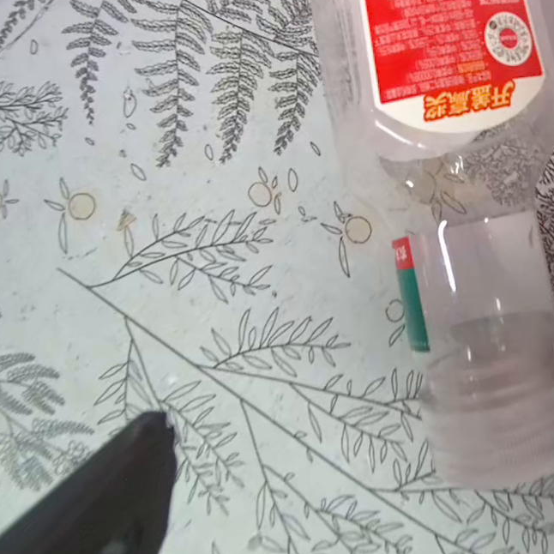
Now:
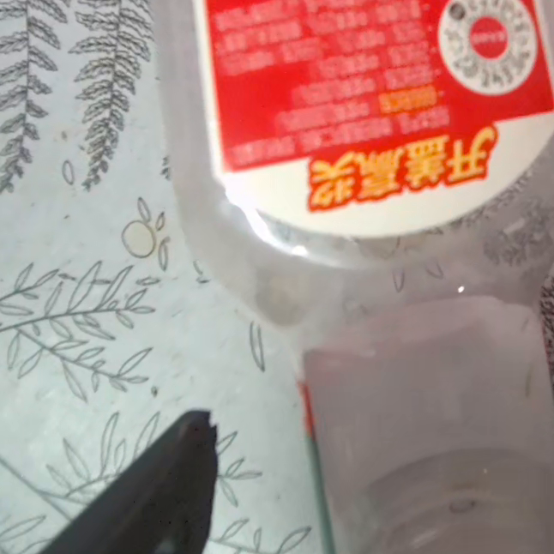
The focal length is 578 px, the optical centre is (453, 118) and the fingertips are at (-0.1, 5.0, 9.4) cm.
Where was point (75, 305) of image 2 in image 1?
[217, 239]
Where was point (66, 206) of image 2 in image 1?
[208, 174]
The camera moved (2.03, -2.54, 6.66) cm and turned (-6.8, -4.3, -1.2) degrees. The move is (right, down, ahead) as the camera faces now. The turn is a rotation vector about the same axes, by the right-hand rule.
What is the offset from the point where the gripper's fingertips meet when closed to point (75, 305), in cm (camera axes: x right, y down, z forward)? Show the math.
Match in image 1: (217, 239)
Lens distortion: small
Without the rotation = (217, 239) rotated by (6.8, 4.3, 1.2) degrees = (268, 162)
Shift in x = 268 - 75 = 193 px
Pixels from centre = 268 - 453 = -185 px
Depth = (focal length * move right - pixels from centre * move ahead) / shift = (578 * 2.03 - (-185) * 6.66) / 193 = (1173.34 - (-1232.1)) / 193 = 2405.44 / 193 = 12.5 cm
Right of the camera: about -8.2 cm
Down from the camera: about 3.8 cm
From the fingertips = (right, down, depth) - fingertips = (-8.2, 3.8, 12.5) - (-0.1, 5.0, 9.4) = (-8.1, -1.2, 3.1) cm
Between the fingers? no
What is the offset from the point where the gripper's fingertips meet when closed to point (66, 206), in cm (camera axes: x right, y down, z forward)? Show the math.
Match in image 1: (208, 174)
Lens distortion: small
Without the rotation = (208, 174) rotated by (6.8, 4.3, 1.2) degrees = (258, 100)
Shift in x = 258 - 66 = 192 px
Pixels from centre = 258 - 453 = -195 px
Depth = (focal length * move right - pixels from centre * move ahead) / shift = (578 * 2.03 - (-195) * 6.66) / 192 = (1173.34 - (-1298.7)) / 192 = 2472.04 / 192 = 12.9 cm
Right of the camera: about -8.7 cm
Down from the camera: about 1.8 cm
From the fingertips = (right, down, depth) - fingertips = (-8.7, 1.8, 12.9) - (-0.1, 5.0, 9.4) = (-8.6, -3.2, 3.5) cm
Between the fingers? no
